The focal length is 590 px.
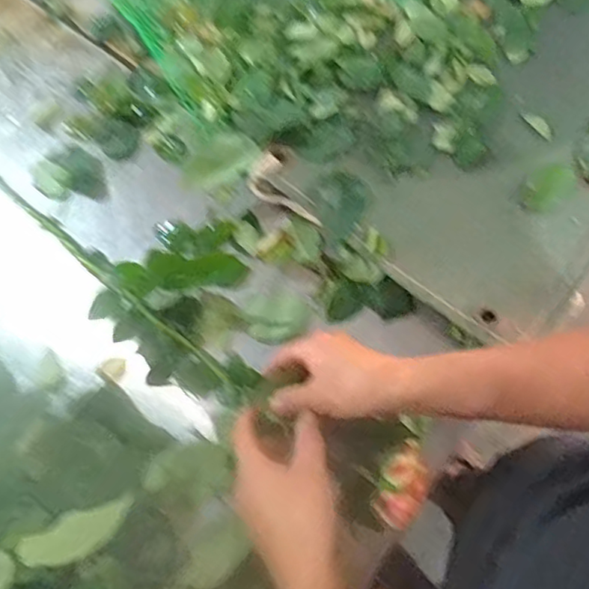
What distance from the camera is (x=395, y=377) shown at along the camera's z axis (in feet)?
1.500

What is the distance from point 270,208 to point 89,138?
214 mm

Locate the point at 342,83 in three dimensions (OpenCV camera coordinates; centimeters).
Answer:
(5.2, -23.1, 63.1)

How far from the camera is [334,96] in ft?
2.054

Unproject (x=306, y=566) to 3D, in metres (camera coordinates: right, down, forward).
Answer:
(0.009, 0.180, 0.417)

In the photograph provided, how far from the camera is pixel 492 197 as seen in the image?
0.597m

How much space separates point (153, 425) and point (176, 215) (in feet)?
0.673

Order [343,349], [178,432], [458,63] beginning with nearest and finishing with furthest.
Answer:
1. [343,349]
2. [178,432]
3. [458,63]

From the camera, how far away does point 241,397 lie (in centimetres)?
55.3

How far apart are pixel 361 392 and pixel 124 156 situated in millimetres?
366

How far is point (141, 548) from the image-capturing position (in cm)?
52.6

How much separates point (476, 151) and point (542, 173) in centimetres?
7.3

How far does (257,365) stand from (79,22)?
466 mm

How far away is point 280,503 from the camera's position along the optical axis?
0.450 metres

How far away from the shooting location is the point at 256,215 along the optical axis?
1.999 feet

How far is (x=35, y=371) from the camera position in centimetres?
58.3

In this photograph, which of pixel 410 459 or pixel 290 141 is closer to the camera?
pixel 410 459

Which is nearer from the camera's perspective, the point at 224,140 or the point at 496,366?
the point at 496,366

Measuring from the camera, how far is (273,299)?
0.584m

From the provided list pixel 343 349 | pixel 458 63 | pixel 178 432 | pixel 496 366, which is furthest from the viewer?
pixel 458 63

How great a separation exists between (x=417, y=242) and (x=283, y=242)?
134 millimetres

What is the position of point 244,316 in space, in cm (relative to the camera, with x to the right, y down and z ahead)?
(-4.7, 2.0, 58.2)
